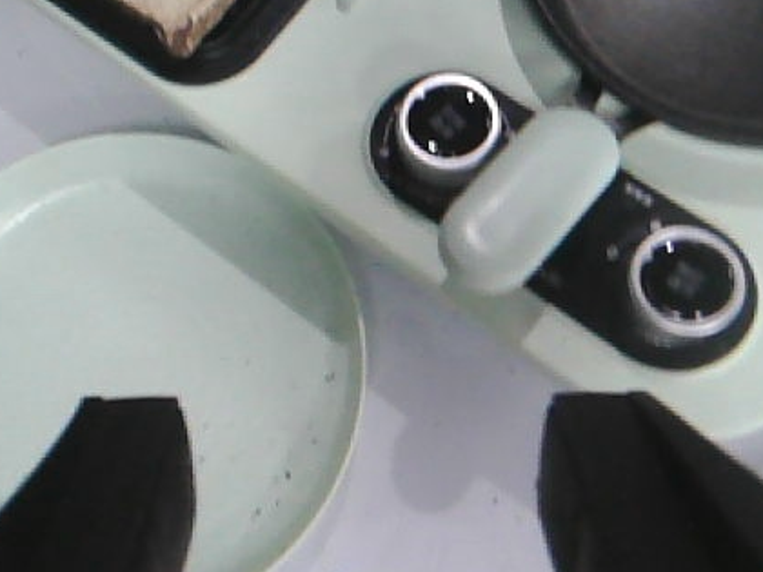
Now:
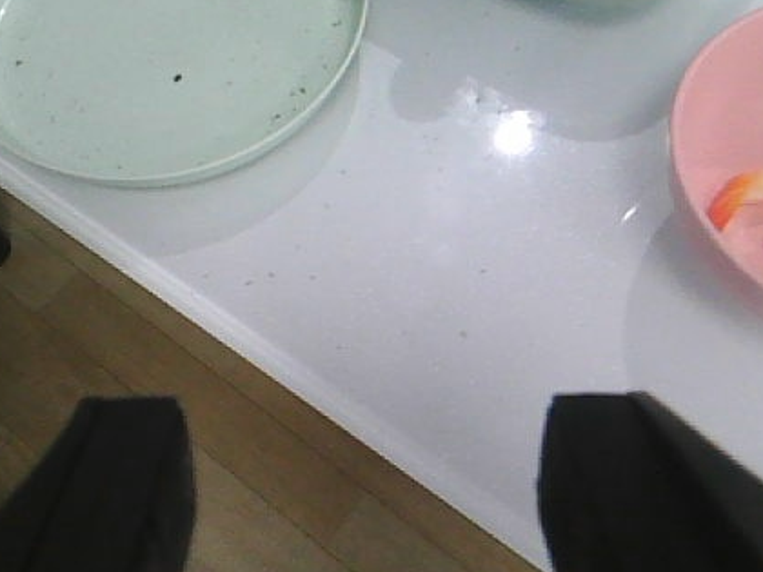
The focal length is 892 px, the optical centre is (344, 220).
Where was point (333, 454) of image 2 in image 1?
hidden
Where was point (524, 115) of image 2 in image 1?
hidden
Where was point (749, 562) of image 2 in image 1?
on the gripper
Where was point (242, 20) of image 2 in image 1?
[218, 366]
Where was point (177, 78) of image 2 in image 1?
hidden
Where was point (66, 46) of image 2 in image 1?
[13, 391]
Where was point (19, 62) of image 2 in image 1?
out of view
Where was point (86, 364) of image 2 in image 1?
hidden
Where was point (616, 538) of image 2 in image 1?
on the gripper
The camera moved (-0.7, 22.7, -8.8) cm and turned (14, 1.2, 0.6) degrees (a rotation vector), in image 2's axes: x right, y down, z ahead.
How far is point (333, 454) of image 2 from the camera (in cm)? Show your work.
Same point in image 1: hidden, so can't triangulate
Estimated depth ~ 108.6 cm
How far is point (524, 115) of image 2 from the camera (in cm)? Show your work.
Same point in image 1: hidden, so can't triangulate
Estimated depth ~ 37.6 cm
